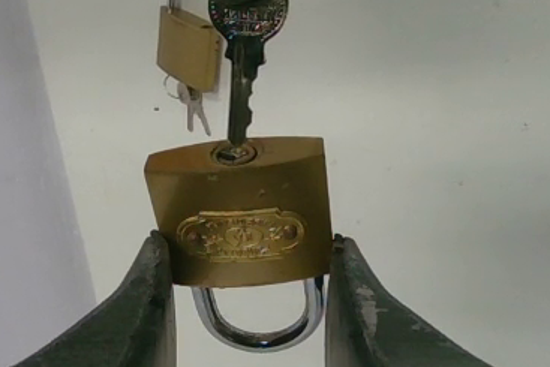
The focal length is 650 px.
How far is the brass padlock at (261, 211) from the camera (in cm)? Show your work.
True size ≈ 3.6 cm
Edge pixels: (157, 221), (329, 205)
Apparent size = √((329 - 157)² + (221 - 205)²) = 173 px
Depth = focal length · true size / apparent size = 650 · 3.6 / 173 = 13.5 cm
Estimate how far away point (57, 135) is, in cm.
74.3
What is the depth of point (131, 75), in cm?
60.1
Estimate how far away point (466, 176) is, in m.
0.368
